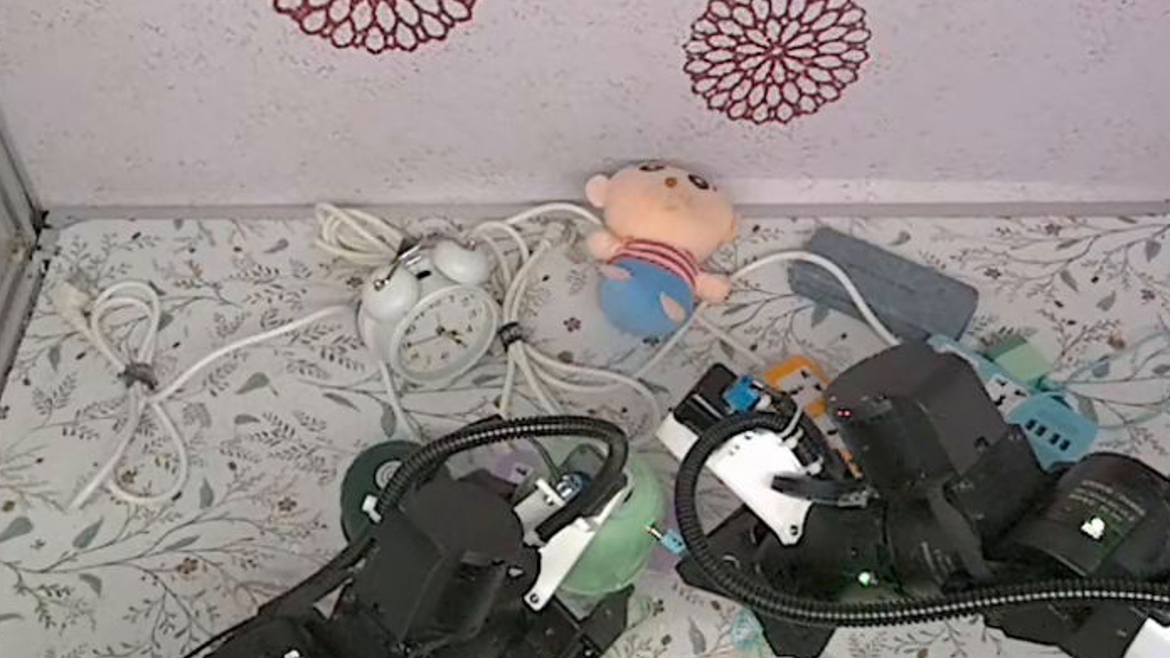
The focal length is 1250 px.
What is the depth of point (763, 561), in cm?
62.3
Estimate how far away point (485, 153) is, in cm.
123.7
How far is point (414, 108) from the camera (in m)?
1.19
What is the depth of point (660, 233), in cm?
111.7
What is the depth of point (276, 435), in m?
1.07
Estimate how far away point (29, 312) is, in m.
1.18
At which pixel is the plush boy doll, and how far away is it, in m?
(654, 231), 1.124 m
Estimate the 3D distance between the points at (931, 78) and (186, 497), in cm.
76.9
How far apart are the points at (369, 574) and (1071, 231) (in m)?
0.90
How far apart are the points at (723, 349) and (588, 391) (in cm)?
13.4
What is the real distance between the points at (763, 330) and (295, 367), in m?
0.43
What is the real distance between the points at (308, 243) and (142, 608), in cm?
38.7
